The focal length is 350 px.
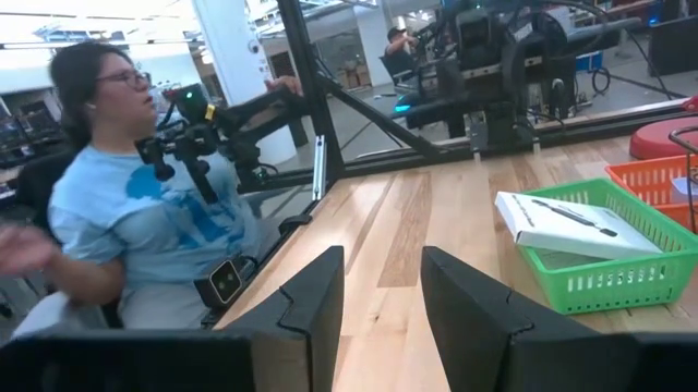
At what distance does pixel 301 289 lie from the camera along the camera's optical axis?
0.075m

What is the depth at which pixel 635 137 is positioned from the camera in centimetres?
53.7

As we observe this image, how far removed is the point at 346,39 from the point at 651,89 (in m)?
2.975

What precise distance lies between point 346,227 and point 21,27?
4.909 meters

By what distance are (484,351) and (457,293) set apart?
0.014m

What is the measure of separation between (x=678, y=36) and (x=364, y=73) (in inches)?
124.10

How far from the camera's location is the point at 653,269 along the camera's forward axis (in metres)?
0.267

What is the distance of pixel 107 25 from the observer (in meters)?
3.770

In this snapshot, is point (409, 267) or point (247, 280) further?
point (247, 280)

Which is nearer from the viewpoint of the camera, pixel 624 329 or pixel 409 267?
pixel 624 329

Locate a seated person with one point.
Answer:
(130,228)

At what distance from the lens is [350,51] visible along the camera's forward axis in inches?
144.48

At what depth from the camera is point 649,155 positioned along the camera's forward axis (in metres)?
0.499

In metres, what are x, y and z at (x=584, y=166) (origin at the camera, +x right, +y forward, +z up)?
(0.370, 0.556, 0.052)

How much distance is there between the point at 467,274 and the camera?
84 millimetres

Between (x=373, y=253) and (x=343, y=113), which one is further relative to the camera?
(x=343, y=113)

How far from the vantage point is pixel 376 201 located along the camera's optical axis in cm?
64.2

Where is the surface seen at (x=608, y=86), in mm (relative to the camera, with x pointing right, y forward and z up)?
(2589, 3518, 1128)
